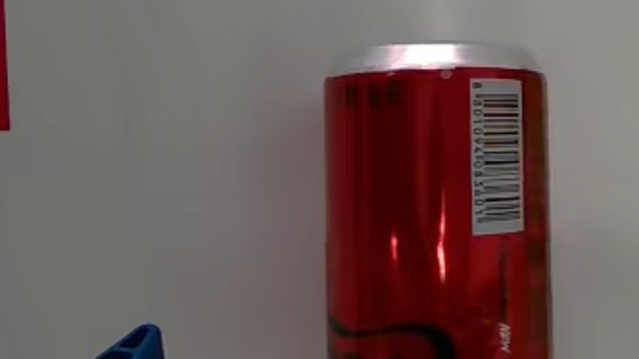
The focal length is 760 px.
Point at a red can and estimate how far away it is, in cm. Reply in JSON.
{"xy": [436, 296], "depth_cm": 15.3}
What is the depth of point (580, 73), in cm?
22.2
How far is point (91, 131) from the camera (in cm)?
18.3
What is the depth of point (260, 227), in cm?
19.4
